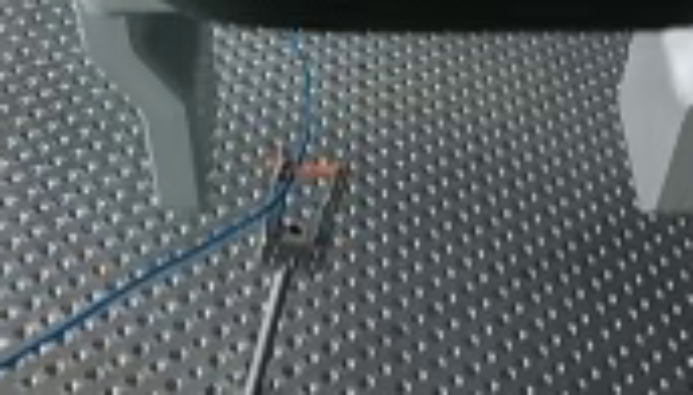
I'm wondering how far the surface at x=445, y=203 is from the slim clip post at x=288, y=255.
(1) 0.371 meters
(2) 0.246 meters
2
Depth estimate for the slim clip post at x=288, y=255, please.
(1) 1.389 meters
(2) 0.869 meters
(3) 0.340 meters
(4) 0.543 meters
4
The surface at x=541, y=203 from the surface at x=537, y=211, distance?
0.010 meters.
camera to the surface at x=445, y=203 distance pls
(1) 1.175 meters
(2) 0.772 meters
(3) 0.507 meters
2
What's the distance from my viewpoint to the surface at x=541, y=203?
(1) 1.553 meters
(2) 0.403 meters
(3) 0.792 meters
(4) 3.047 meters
3
